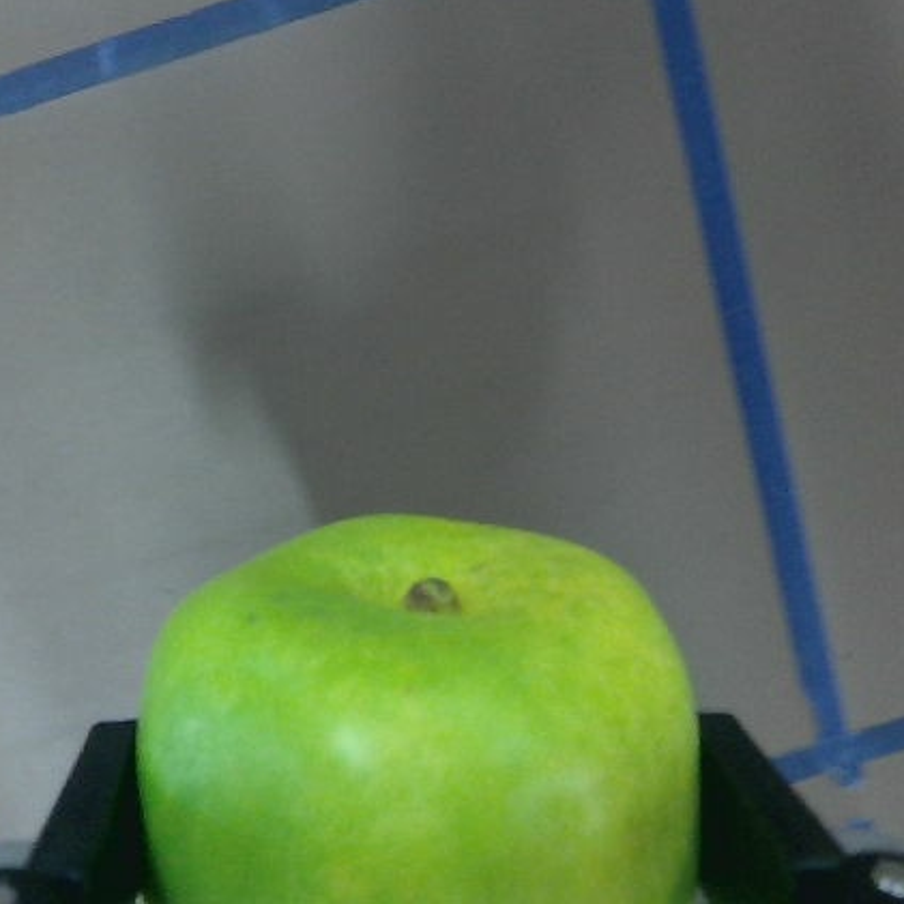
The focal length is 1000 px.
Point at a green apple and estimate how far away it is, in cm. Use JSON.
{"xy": [402, 709], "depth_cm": 12.1}
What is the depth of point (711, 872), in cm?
11.4
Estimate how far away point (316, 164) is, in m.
0.254
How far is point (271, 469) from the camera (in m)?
0.265
